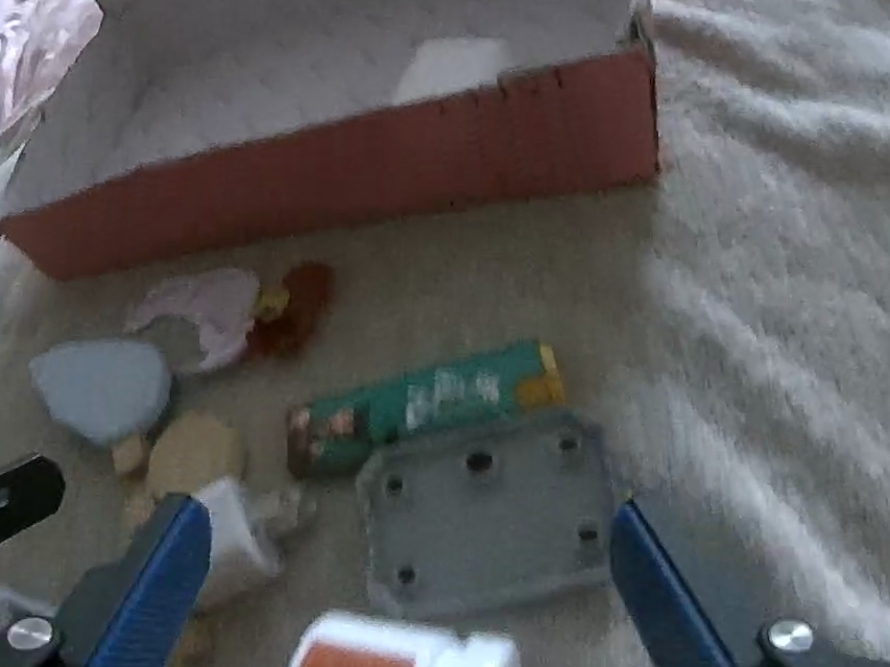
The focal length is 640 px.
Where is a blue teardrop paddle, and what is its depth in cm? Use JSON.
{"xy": [105, 389], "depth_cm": 21.0}
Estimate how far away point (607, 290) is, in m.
0.18
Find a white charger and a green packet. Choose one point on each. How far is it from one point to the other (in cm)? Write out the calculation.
White charger: pixel (241, 541), depth ≈ 15.1 cm
Green packet: pixel (424, 405), depth ≈ 16.9 cm
Gap across the image ≈ 5.7 cm
Depth gap = 16.9 − 15.1 = 1.8 cm
Distance = √(gap across the image² + depth gap²) = √(5.7² + 1.8²) = 6.0 cm
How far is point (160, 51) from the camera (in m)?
0.34
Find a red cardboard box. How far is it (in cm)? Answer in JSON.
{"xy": [351, 165], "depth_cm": 19.8}
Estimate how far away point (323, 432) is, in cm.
17.4
